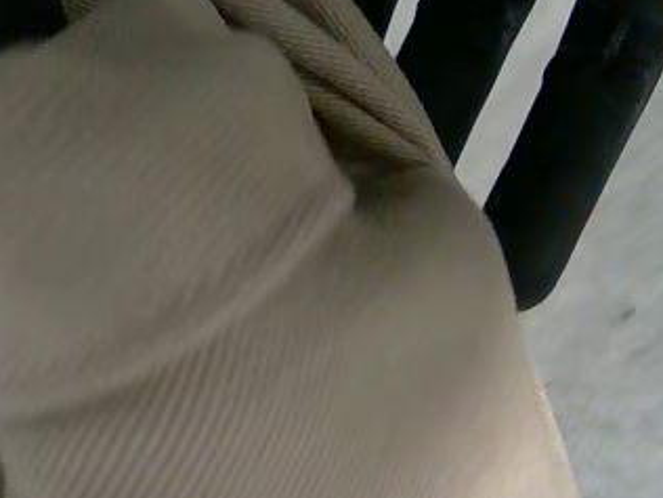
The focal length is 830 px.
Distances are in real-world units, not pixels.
As the crow flies, the spot at <580, 482> to the spot at <615, 263> is 0.149 m.
As the crow flies, the spot at <636, 167> to the spot at <561, 299> is 0.103 m.
Seen from the camera, the spot at <636, 167> lies at a depth of 0.587 m.
From the viewpoint of this photo, the spot at <561, 299> is 0.589 m away.
